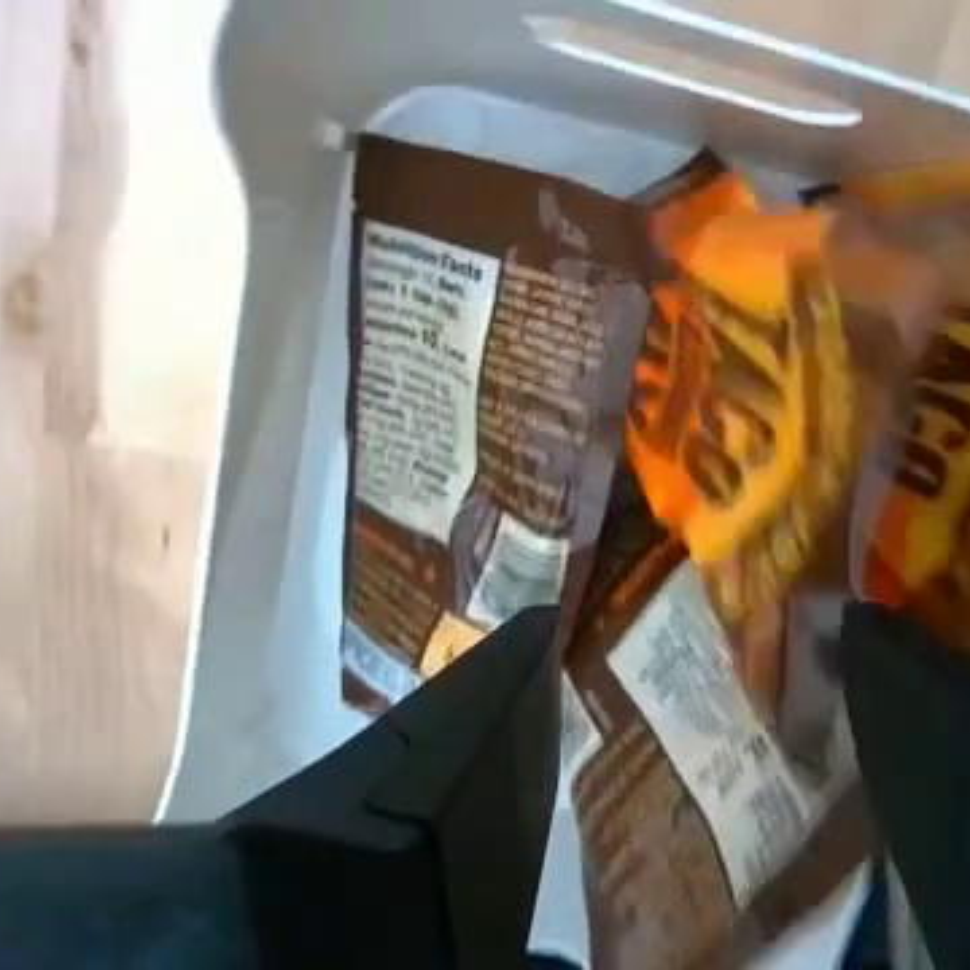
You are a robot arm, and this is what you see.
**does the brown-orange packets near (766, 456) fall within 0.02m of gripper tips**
no

